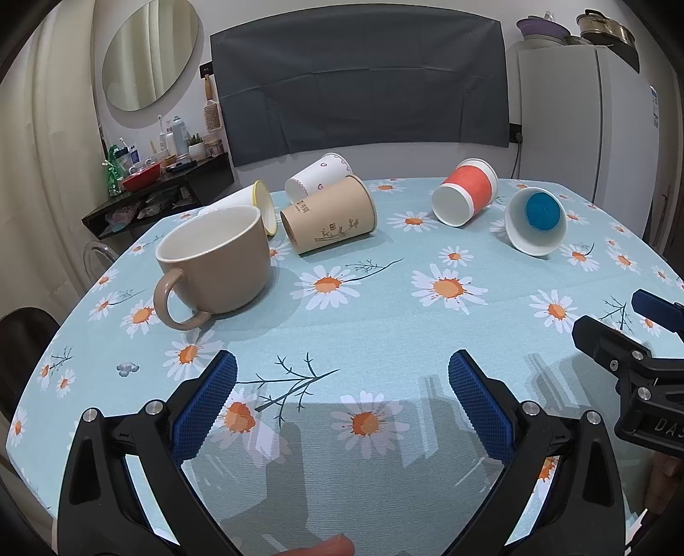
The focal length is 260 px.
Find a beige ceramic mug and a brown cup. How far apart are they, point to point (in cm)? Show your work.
Beige ceramic mug: pixel (214, 259), depth ≈ 16.8 cm
Brown cup: pixel (338, 213), depth ≈ 25.7 cm
Offset across the image ≈ 10.0 cm
Depth offset = 25.7 - 16.8 = 8.9 cm
Straight-line distance = √(offset across the image² + depth offset²) = √(10.0² + 8.9²) = 13.4 cm
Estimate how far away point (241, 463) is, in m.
0.110
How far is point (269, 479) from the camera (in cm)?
10.3
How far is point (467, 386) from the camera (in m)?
0.090
